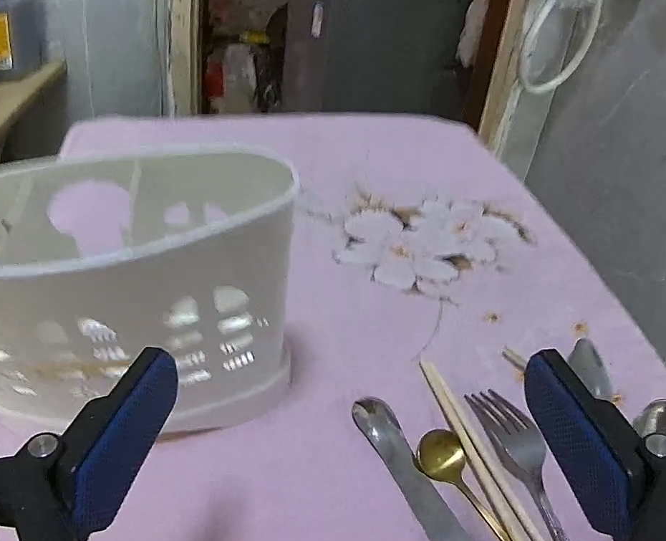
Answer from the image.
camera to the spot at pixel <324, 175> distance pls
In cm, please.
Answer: About 41.8 centimeters
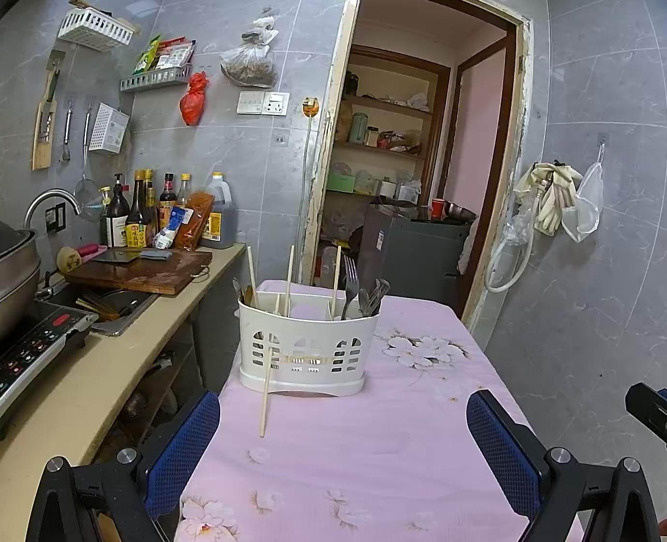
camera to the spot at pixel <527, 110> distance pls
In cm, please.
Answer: About 87.9 centimeters
